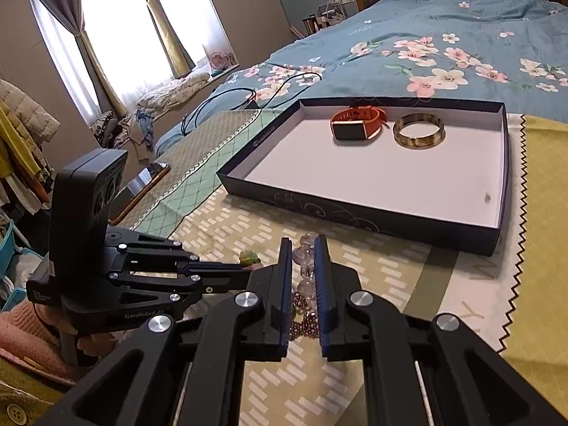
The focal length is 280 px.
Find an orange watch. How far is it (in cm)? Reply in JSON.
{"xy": [356, 123], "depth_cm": 32.6}
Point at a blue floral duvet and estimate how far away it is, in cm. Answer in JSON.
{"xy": [487, 39], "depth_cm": 72.7}
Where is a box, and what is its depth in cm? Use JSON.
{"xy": [442, 196], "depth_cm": 22.8}
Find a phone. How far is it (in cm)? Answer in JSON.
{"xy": [138, 187], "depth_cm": 45.0}
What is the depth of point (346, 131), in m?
0.34
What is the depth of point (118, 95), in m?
2.03
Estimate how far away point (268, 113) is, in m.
0.51
